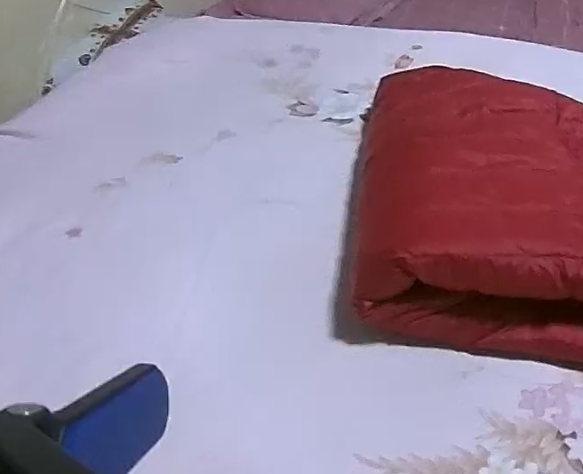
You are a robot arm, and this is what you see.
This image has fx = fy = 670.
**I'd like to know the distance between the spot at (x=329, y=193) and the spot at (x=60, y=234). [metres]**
0.256

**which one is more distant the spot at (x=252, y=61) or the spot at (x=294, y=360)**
spot at (x=252, y=61)

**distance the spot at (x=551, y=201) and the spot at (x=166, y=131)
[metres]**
0.461

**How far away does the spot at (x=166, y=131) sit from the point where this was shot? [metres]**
0.742

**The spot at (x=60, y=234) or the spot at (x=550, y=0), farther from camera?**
spot at (x=550, y=0)

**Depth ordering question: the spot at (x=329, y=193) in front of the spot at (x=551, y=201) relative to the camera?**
Nope.

